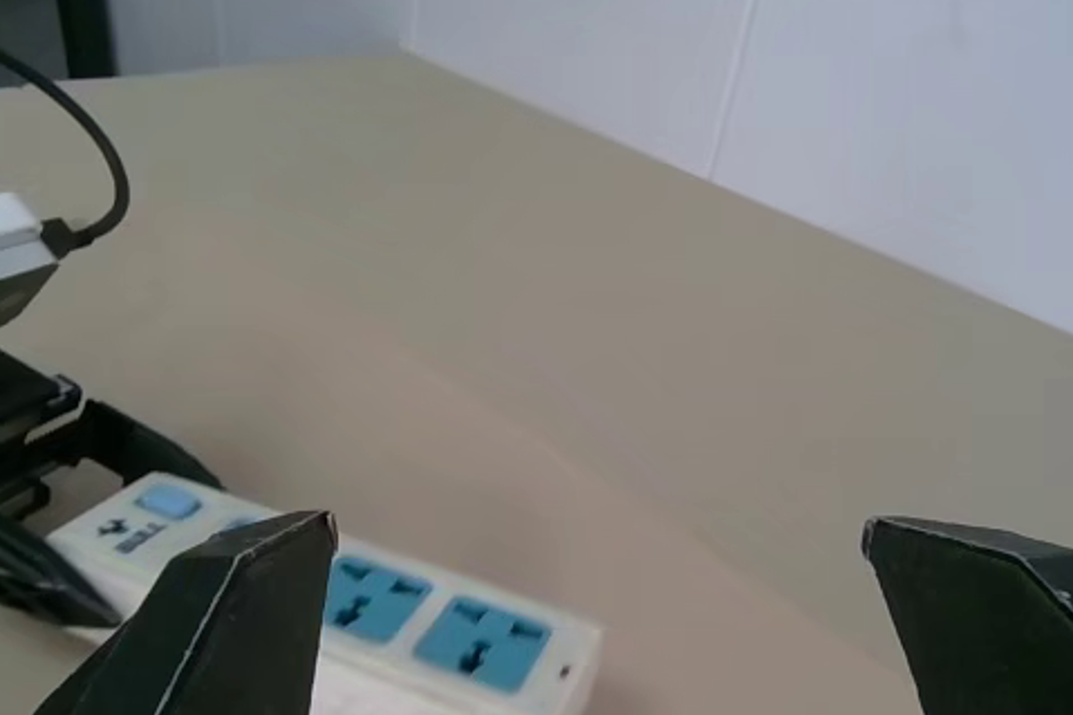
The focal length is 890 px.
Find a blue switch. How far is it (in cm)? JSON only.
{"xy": [166, 500], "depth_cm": 31.1}
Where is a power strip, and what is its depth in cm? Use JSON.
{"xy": [455, 680], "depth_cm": 25.8}
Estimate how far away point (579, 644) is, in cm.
27.8
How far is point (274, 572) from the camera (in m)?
0.082
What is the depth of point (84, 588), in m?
0.276
